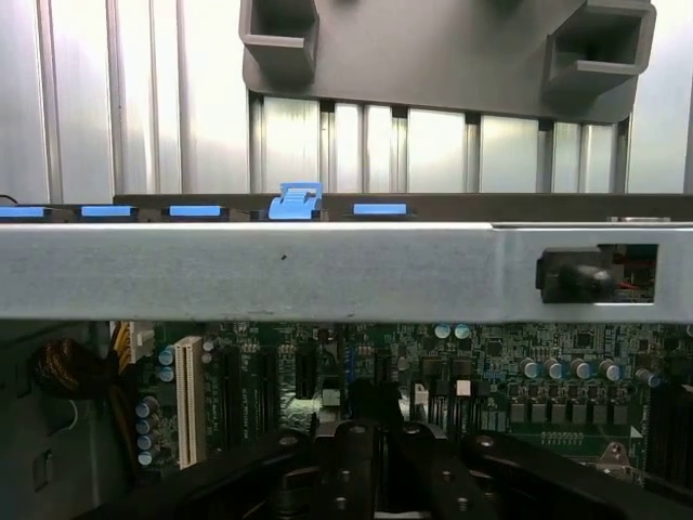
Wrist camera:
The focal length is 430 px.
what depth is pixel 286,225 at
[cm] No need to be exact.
7 centimetres

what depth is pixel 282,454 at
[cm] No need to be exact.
9 centimetres

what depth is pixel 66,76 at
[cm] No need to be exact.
24 centimetres

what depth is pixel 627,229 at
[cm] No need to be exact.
7 centimetres

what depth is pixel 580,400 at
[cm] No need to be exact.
22 centimetres

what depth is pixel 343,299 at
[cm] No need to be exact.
7 centimetres

